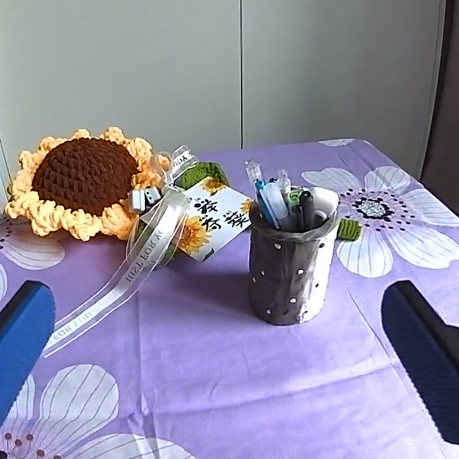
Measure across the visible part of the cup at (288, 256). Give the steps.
Real size ≈ 6.6 cm
Endpoints: (249, 256), (332, 256)
Size in pixels = 332 − 249 = 83 px
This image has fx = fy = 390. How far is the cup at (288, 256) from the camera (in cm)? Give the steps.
Depth = focal length × real size / size in pixels = 390 × 6.6 / 83 = 31.0 cm
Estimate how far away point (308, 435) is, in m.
0.223
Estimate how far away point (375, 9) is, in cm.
78.5
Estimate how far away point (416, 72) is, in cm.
88.3
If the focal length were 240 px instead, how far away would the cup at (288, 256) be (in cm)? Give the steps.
Depth = focal length × real size / size in pixels = 240 × 6.6 / 83 = 19.1 cm
